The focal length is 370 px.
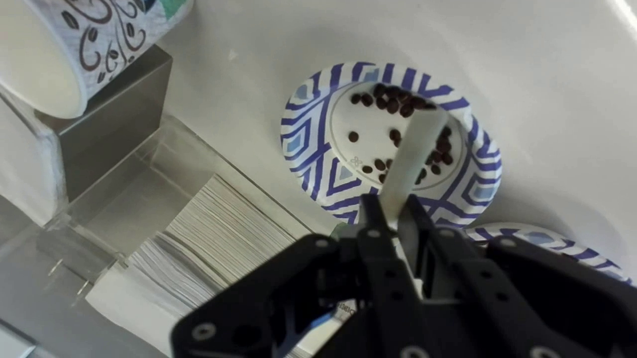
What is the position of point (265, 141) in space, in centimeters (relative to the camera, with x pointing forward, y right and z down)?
(33.6, -5.2, -3.6)

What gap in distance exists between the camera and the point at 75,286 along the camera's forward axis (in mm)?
369

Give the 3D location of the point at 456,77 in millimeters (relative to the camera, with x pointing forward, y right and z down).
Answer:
(225, 83, -64)

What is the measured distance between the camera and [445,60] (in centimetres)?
22.0

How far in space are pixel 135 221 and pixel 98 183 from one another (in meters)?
0.078

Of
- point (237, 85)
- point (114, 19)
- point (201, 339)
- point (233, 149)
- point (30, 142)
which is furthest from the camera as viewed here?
point (233, 149)

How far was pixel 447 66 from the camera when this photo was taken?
222 millimetres

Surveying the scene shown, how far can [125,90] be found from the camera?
27.3 centimetres

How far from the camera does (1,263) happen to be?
1.122 ft

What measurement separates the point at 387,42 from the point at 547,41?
86 millimetres

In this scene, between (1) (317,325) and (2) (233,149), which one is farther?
(2) (233,149)

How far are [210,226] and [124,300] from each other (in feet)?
0.321

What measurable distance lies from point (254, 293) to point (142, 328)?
29.0 centimetres

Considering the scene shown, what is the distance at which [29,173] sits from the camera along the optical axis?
27.5 centimetres

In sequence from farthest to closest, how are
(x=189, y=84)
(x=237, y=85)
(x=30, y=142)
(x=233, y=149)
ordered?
(x=233, y=149) > (x=189, y=84) > (x=237, y=85) > (x=30, y=142)

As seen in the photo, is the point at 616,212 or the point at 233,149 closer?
the point at 616,212

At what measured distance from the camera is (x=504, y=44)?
0.201m

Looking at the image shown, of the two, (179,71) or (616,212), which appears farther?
(179,71)

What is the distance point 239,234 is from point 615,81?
326mm

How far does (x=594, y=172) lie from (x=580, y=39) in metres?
0.090

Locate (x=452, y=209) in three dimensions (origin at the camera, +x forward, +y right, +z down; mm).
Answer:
(260, 93, 21)

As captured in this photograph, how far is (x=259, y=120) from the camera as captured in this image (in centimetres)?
32.0

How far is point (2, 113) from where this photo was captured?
0.236 meters
